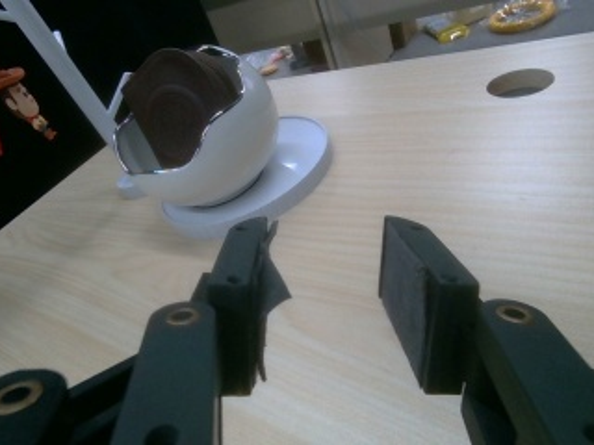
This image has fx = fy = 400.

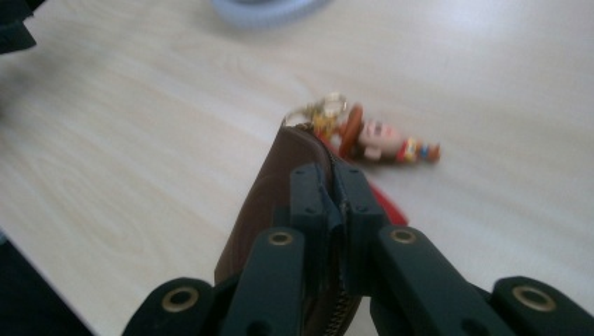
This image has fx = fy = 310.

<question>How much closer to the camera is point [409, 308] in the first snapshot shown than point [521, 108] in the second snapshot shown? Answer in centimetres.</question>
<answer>12.6 centimetres.</answer>
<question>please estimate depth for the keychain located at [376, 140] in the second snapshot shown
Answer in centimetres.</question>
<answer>22.1 centimetres.</answer>
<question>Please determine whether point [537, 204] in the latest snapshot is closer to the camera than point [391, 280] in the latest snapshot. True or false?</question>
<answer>False.</answer>
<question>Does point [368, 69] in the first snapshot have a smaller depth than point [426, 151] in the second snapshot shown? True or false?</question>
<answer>False.</answer>
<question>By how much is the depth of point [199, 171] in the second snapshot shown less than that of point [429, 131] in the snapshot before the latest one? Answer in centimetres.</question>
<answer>7.5 centimetres.</answer>
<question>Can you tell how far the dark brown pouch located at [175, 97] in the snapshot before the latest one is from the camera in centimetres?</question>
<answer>29.5 centimetres.</answer>
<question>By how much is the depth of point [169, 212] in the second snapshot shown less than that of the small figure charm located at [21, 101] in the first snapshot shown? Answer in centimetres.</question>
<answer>12.5 centimetres.</answer>
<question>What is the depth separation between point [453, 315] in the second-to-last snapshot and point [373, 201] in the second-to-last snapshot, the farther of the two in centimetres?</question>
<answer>21.4 centimetres.</answer>
